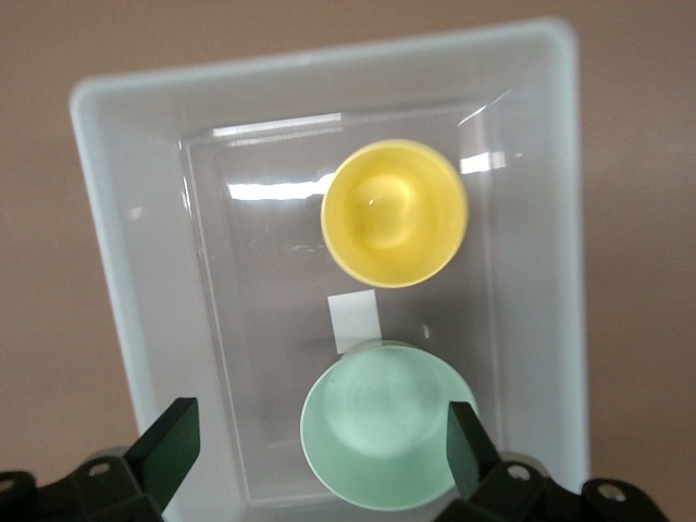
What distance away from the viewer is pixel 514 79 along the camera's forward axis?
0.254 m

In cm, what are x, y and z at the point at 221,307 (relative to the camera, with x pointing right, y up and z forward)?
(-9.9, -3.2, 32.0)

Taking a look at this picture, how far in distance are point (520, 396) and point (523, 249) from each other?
110mm

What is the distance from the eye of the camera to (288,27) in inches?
11.49

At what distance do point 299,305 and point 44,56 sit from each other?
0.827 ft

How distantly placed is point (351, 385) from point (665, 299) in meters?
0.246

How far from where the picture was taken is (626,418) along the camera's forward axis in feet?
1.080

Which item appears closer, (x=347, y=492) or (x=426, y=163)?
(x=426, y=163)

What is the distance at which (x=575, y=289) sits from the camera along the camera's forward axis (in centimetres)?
21.6

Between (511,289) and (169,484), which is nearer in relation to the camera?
(169,484)

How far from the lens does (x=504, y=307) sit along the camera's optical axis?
31.6 cm

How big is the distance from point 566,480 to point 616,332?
133mm

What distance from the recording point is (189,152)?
0.304m

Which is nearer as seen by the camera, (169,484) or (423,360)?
(169,484)

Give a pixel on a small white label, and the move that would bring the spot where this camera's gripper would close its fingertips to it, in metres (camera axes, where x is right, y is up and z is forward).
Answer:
(353, 322), offset (0.012, 0.019, 0.157)

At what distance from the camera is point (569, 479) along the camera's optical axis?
0.779 ft

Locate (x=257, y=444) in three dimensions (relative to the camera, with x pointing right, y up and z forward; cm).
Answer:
(-7.6, -14.3, 33.7)

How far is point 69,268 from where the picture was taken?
0.315 metres
